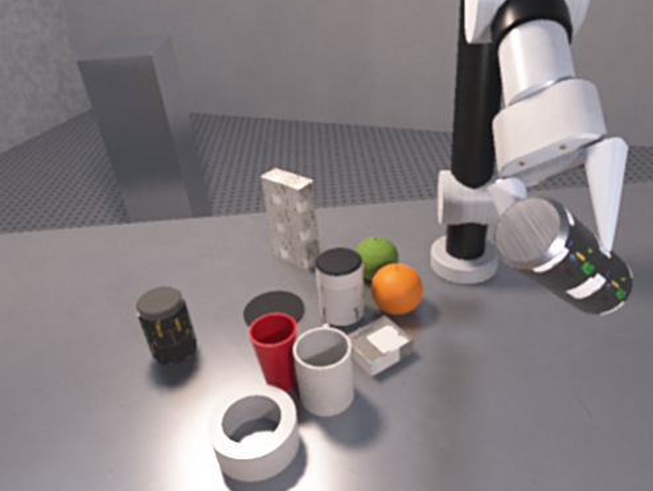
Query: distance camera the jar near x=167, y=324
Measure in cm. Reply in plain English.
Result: About 75.8 centimetres.
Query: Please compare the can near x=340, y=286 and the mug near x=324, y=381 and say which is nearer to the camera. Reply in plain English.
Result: the mug
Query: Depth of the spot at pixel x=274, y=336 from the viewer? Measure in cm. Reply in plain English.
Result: It's 75.1 centimetres away.
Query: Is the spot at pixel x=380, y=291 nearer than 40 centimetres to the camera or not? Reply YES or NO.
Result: NO.
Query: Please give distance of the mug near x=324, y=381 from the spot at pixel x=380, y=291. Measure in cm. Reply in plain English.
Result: It's about 21.0 centimetres.
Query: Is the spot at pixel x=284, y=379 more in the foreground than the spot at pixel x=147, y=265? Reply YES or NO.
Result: YES.
